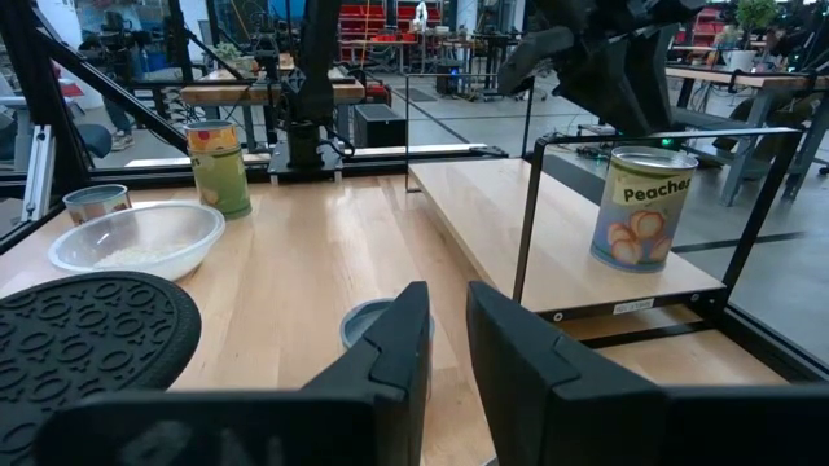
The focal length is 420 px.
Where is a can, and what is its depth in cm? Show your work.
Pixel: (649, 172)
Opposite edges: (627, 269), (656, 150)
Size in the image = sqrt((656 - 627)^2 + (269 - 150)^2) = 122 px
True size: about 10.5 cm
Depth = focal length * true size / size in the image = 420 * 10.5 / 122 = 36.1 cm
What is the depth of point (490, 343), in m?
0.084
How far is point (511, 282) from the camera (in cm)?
36.0
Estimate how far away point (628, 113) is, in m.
0.310
